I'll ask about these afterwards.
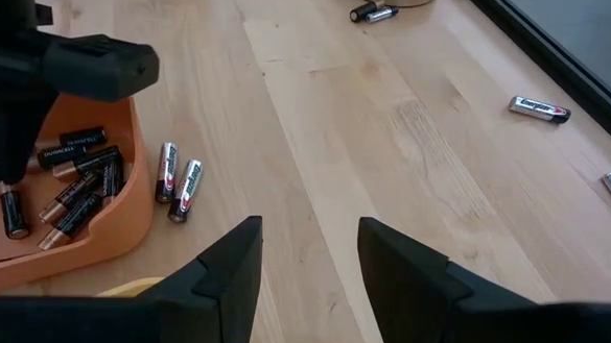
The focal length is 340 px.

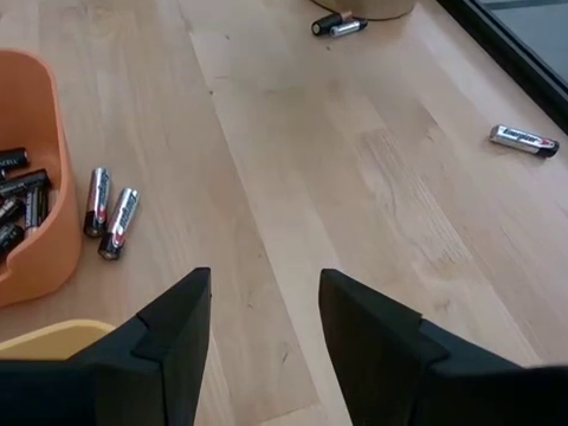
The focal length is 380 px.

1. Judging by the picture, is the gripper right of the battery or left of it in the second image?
right
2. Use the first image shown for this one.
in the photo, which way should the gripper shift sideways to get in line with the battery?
right
